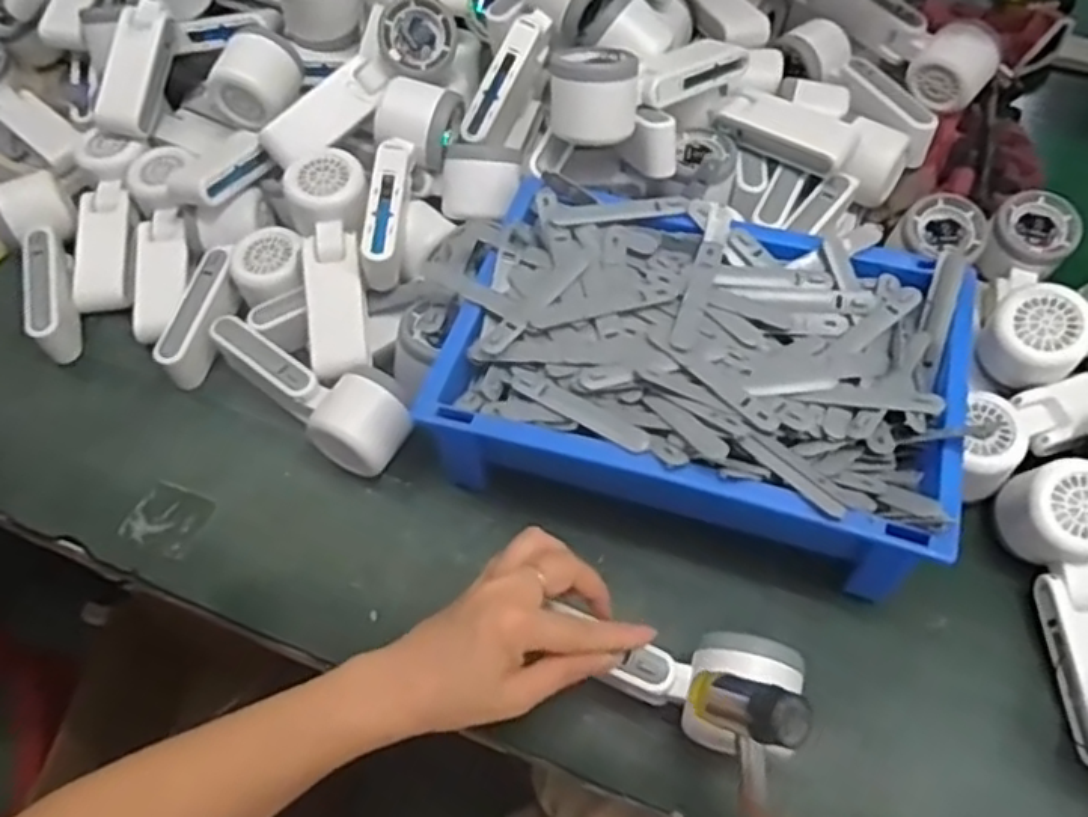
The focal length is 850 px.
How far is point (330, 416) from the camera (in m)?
0.558
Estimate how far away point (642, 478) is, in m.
0.504
